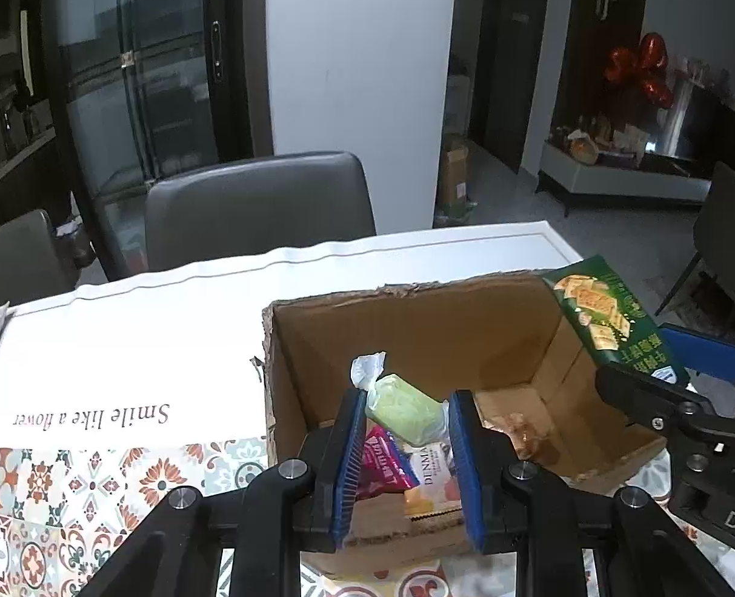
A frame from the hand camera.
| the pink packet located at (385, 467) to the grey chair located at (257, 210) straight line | 432 mm |
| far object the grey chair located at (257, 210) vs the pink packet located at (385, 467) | the grey chair |
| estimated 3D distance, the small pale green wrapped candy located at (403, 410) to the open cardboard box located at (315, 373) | 161 mm |
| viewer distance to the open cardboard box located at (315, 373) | 270 mm |
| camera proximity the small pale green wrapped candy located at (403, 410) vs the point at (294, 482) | the point at (294, 482) |
